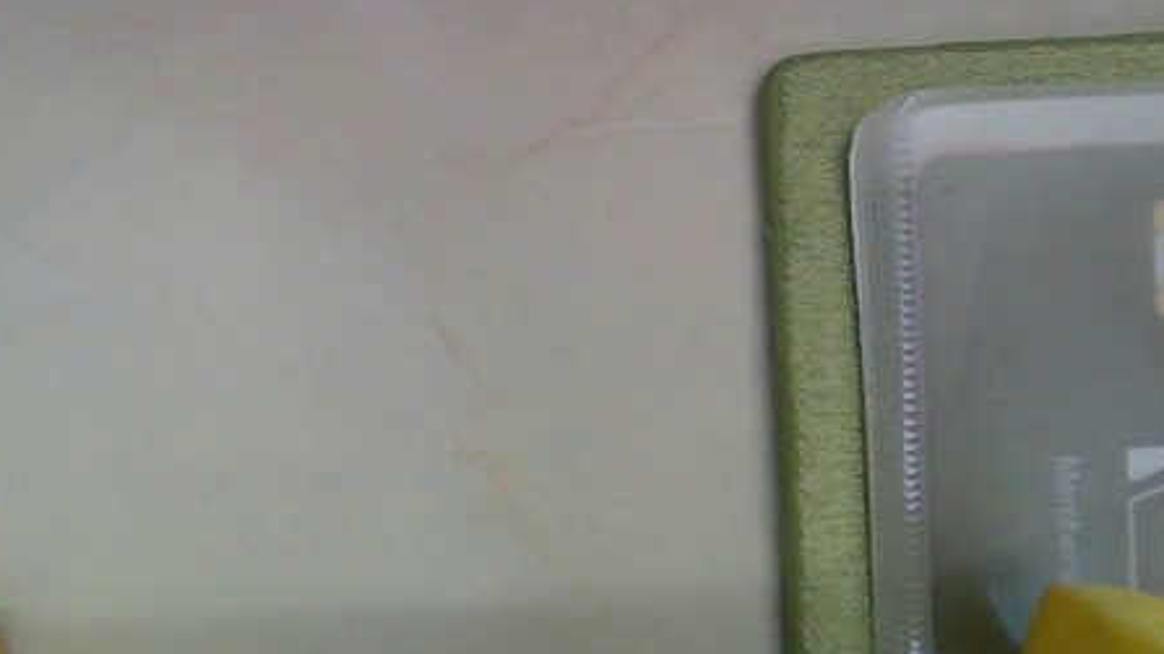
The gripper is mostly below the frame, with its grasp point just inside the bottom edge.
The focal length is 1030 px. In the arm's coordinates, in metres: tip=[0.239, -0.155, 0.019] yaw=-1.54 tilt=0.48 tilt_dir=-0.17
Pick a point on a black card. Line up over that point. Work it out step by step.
Black card: at (1113, 420)
Going straight down, the gripper lands at: (498, 620)
Error right in the image ~ 0.059 m
Error up in the image ~ 0.018 m
Image right, in the arm's axes = (cos(yaw), sin(yaw)) = (cos(-1.54), sin(-1.54)) = (0.031, -1.000)
Image up, in the arm's axes = (-sin(yaw), cos(yaw)) = (1.000, 0.031)
Move = error right * image right + error up * image up = 0.059 * (0.031, -1.000) + 0.018 * (1.000, 0.031) = (0.020, -0.058) m
New position = tip + move = (0.239, -0.155) + (0.020, -0.058) = (0.259, -0.213) m
Length of the move = sqrt(0.020**2 + (-0.058)**2) = 0.061 m
Lined up before moving (within 0.02 m)? 0.061 >= 0.02, so no
